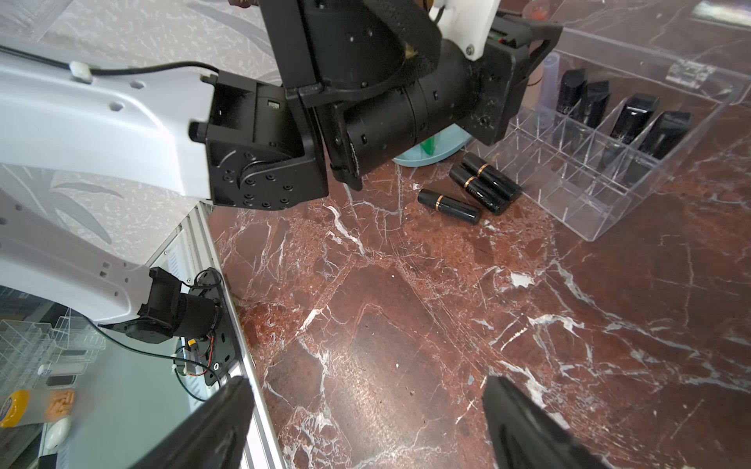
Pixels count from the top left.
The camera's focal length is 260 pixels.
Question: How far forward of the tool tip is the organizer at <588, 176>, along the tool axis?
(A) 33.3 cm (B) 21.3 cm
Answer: (B) 21.3 cm

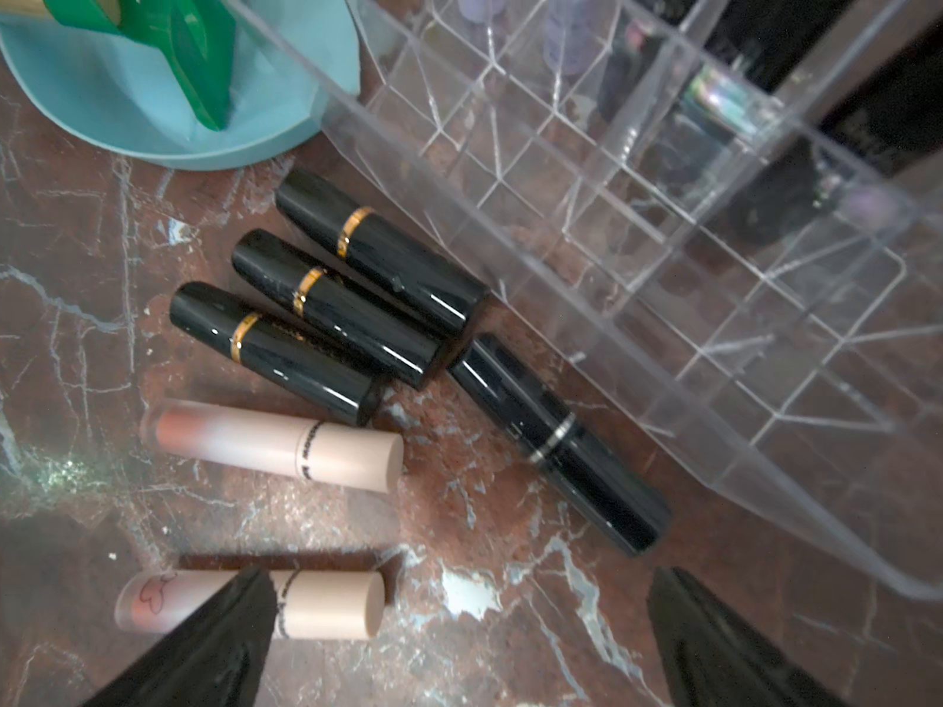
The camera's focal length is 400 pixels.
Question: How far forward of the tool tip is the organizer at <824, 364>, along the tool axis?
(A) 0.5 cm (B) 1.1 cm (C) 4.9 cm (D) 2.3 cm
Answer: (C) 4.9 cm

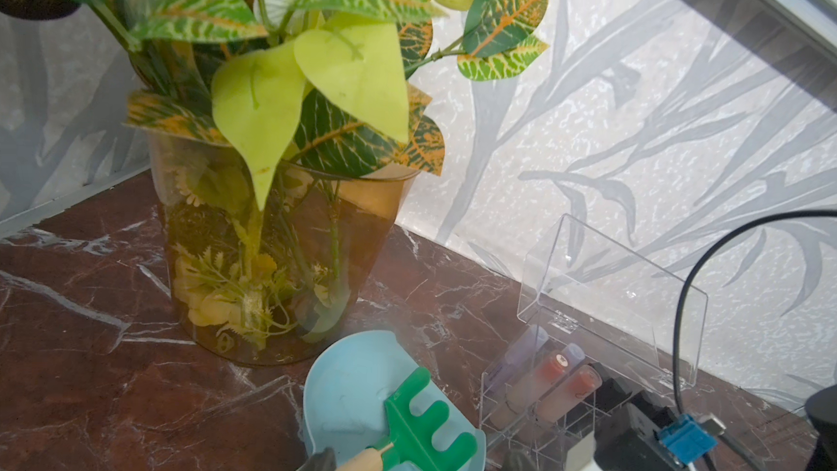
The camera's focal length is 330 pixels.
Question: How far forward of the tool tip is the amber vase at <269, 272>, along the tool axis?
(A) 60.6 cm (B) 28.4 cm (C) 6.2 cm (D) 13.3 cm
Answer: (D) 13.3 cm

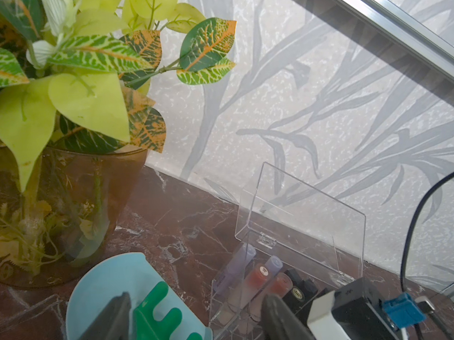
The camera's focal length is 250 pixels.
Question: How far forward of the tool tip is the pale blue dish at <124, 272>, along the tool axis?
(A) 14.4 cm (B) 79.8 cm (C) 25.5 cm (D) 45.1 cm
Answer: (A) 14.4 cm

